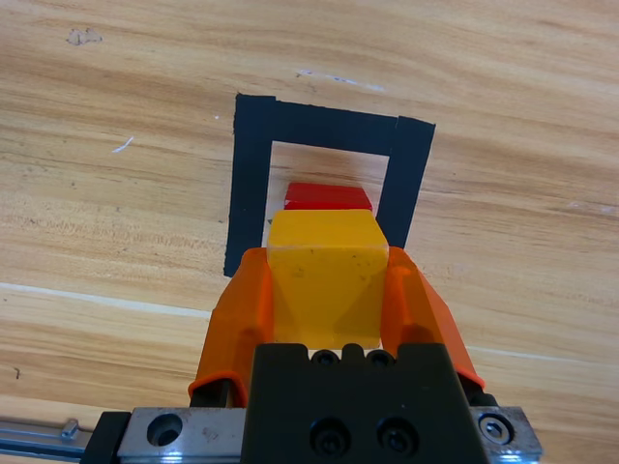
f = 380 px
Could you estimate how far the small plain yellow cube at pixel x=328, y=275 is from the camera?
The depth of the small plain yellow cube at pixel x=328, y=275 is 129 millimetres.
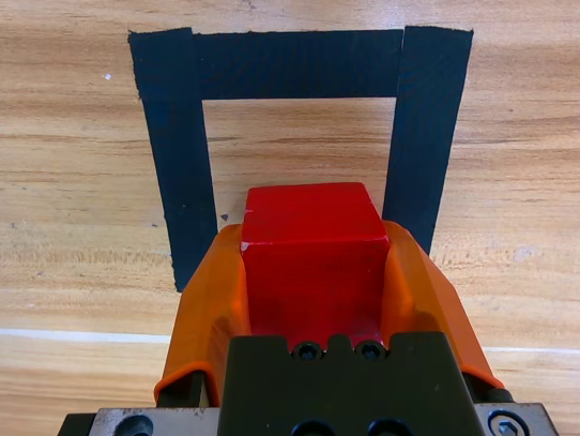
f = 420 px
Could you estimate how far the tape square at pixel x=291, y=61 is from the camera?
The depth of the tape square at pixel x=291, y=61 is 129 millimetres.
